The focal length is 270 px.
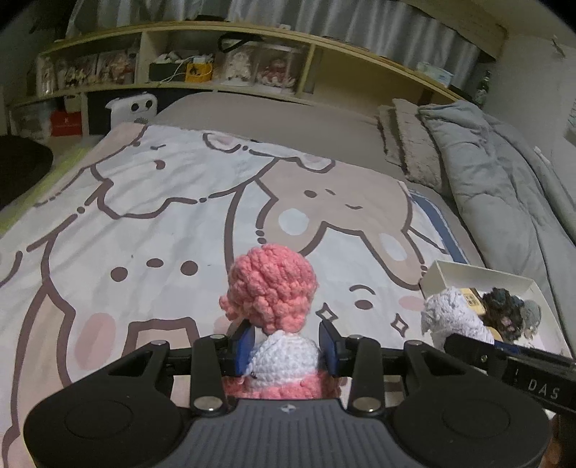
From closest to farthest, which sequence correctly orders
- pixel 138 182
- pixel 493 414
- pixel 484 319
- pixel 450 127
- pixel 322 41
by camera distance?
pixel 493 414 < pixel 484 319 < pixel 138 182 < pixel 450 127 < pixel 322 41

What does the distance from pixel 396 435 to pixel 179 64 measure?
127.7cm

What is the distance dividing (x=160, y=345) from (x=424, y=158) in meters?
0.86

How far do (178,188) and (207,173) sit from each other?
0.236 ft

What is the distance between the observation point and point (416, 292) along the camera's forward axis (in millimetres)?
364

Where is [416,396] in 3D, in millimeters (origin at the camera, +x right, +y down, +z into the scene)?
(34, 35, 59)

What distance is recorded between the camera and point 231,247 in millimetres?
330

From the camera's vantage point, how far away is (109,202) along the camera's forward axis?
0.32 m

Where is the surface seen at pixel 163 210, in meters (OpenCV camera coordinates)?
(-0.174, -0.075, 0.344)

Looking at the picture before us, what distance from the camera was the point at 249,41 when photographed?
795 millimetres

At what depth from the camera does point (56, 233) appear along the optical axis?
253 mm

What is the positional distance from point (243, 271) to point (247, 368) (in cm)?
4.7

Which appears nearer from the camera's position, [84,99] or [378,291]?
[378,291]

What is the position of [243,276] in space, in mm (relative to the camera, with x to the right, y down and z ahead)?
(-22, 6, 132)

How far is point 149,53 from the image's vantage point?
0.77m

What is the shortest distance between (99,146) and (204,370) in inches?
22.33

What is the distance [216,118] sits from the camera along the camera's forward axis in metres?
0.67

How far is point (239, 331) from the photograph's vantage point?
121 mm

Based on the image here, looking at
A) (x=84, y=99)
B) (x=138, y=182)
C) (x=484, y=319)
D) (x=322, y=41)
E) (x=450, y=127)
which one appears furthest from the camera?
(x=84, y=99)

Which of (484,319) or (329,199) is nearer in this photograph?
(484,319)

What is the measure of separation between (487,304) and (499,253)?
24.6cm

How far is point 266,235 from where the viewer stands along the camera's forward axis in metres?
0.36

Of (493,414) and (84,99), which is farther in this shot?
(84,99)
